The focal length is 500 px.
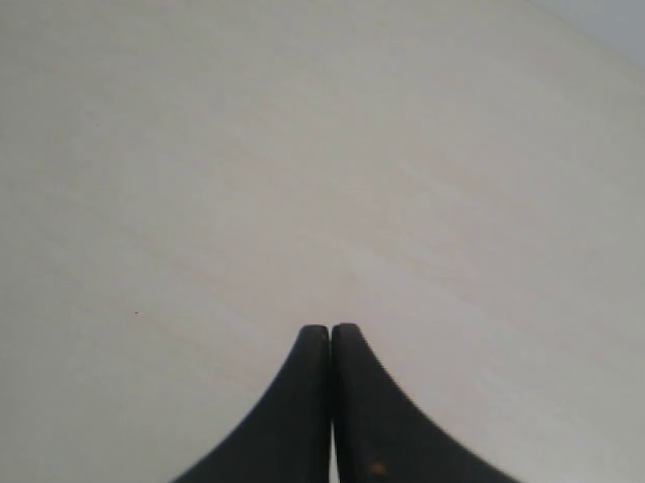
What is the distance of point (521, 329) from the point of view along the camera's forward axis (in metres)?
0.310

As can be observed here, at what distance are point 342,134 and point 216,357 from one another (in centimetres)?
17.2

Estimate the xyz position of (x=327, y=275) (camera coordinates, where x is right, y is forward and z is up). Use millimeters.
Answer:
(3, 275, -18)

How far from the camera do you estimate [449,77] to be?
0.423m

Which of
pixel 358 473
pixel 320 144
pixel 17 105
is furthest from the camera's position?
pixel 320 144

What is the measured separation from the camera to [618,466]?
29.1 cm

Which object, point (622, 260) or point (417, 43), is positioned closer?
point (622, 260)

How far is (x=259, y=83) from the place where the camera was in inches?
12.87

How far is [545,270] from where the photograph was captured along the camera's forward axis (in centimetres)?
34.6

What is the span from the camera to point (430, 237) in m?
0.319

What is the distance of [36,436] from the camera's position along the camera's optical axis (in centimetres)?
19.0

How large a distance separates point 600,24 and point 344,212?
1.547 ft

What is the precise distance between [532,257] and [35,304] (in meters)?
0.294

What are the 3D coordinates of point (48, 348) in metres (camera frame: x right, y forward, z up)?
(-0.109, 0.205, -0.042)

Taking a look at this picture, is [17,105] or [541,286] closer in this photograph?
[17,105]

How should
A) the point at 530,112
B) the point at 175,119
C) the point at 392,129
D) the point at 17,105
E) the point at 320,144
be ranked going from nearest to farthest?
the point at 17,105, the point at 175,119, the point at 320,144, the point at 392,129, the point at 530,112

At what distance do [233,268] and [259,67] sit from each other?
0.153 meters

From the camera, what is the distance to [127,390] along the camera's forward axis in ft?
0.688

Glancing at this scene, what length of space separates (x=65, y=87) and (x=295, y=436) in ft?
0.843

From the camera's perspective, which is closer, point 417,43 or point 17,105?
point 17,105

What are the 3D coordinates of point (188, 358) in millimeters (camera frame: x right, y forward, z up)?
(-59, 225, -51)

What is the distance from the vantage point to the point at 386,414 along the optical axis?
0.080m

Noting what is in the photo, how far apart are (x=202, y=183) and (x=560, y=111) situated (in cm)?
35.7
